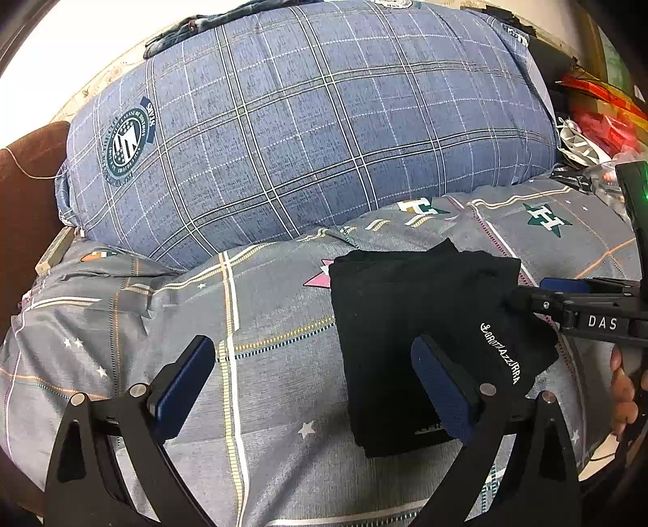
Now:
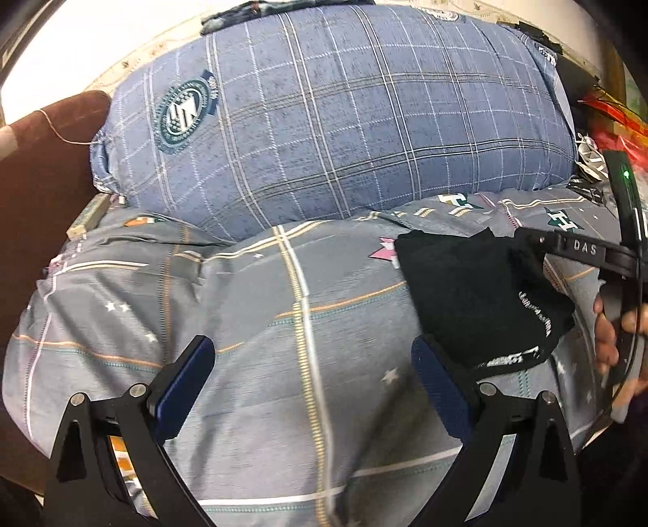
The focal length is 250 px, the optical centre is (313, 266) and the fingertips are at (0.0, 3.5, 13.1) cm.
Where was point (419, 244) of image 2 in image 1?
[356, 269]
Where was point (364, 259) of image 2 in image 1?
[298, 288]
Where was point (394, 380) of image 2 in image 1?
[310, 434]
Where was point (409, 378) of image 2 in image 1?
[329, 430]
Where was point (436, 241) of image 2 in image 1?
[376, 264]
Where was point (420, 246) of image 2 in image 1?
[356, 271]
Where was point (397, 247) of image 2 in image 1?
[331, 273]
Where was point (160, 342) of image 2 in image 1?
[111, 376]
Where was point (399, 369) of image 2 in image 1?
[317, 421]
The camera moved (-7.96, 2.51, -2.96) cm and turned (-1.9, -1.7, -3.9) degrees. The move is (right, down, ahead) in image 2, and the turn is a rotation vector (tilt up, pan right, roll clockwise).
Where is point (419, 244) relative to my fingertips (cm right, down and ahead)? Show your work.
Same point in image 1: (356, 269)
Lens distortion: too large to triangulate
Depth by eye ≈ 30.1 cm
Right of the camera ≈ 13.7 cm
Down from the camera ≈ -2.8 cm
From the fingertips = (right, down, depth) - fingertips = (13.7, -2.8, 30.1) - (0.0, 3.5, 13.1) = (13.7, -6.3, 17.0) cm
Would closing now pinch that exact spot? no
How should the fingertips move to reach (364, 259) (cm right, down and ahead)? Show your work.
Same point in image 1: (298, 288)
Lens distortion: small
Without the rotation = (298, 288) rotated by (1.9, 1.7, 3.9) degrees = (304, 279)
Parallax in x = 304 - 364 = -60 px
Pixels from centre = 304 - 313 = -9 px
Depth = (focal length · move right - pixels from centre · move ahead) / parallax = (250 · (-7.96) - (-9) · (-2.96)) / (-60) = (-1990 - 26.64) / (-60) = -2016.64 / (-60) = 33.6 cm
Right of the camera = (x - centre x) · depth / focal length = (364 - 313) · 33.6 / 250 = 6.9 cm
Down from the camera = (y - centre y) · depth / focal length = (259 - 266) · 33.6 / 250 = -0.9 cm
From the fingertips = (right, down, depth) - fingertips = (6.9, -0.9, 33.6) - (0.0, 3.5, 13.1) = (6.9, -4.4, 20.5) cm
Would closing now pinch that exact spot? no
